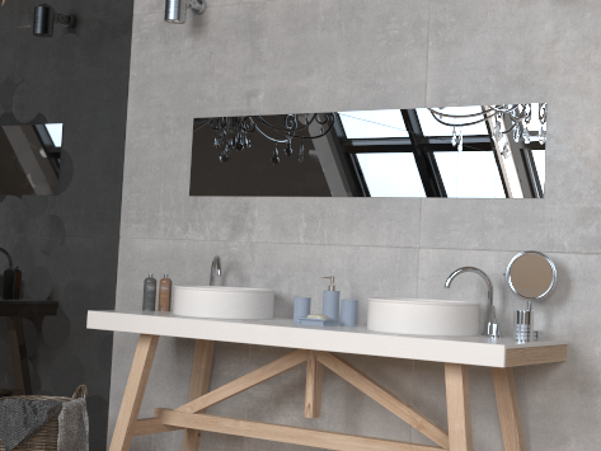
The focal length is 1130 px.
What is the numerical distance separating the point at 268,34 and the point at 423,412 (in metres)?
1.88

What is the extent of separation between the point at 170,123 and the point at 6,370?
4.56ft

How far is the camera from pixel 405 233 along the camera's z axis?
4745 millimetres

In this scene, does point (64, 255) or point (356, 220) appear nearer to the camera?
point (356, 220)

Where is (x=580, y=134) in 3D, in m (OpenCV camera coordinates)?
(1.09, -0.35, 4.31)

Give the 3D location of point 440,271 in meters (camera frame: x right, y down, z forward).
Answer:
(0.58, 0.19, 4.64)

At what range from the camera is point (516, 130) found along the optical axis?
4.46 meters

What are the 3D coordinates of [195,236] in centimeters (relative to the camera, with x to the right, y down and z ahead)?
(-50, 5, 543)

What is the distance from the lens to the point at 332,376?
492cm

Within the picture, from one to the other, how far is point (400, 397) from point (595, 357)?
88 centimetres

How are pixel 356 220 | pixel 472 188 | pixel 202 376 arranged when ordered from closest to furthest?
pixel 472 188 < pixel 356 220 < pixel 202 376

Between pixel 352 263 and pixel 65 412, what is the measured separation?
1370 millimetres

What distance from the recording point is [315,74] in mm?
5071

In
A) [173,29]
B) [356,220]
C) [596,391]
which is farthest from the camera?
[173,29]

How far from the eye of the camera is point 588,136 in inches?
169

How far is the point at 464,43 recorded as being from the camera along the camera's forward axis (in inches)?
182

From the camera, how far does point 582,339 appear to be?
14.0 ft

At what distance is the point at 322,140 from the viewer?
5.02m

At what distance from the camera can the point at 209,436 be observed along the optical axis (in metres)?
5.30

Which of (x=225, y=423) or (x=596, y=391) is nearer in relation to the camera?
(x=596, y=391)

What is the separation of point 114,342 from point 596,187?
261 centimetres

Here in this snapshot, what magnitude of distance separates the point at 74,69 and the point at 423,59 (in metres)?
1.75

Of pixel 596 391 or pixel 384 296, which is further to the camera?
pixel 384 296
